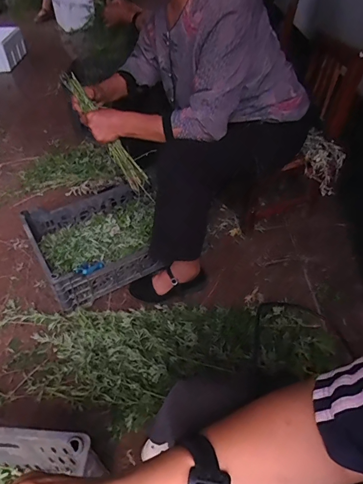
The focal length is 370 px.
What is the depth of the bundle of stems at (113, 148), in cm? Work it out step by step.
Endpoints: (66, 73), (152, 201)
Physical size ≈ 34.1 cm
Size in the image = √((152 − 66)² + (201 − 73)²) = 154 px
Depth = focal length × physical size / size in the image = 370 × 34.1 / 154 = 81.9 cm
